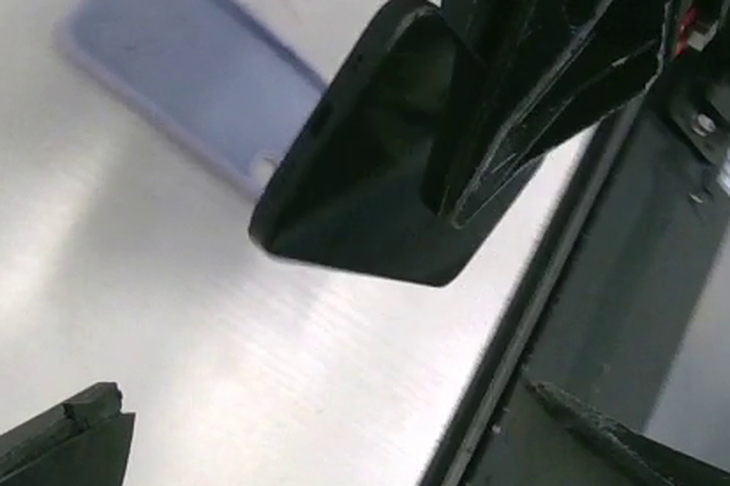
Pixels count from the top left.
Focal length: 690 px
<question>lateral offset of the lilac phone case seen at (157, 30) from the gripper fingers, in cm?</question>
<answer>It's 8.4 centimeters left.</answer>
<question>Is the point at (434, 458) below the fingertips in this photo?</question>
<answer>Yes.</answer>
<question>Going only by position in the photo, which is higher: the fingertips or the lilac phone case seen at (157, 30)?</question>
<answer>In the photo, the lilac phone case seen at (157, 30) appears higher than the fingertips.</answer>
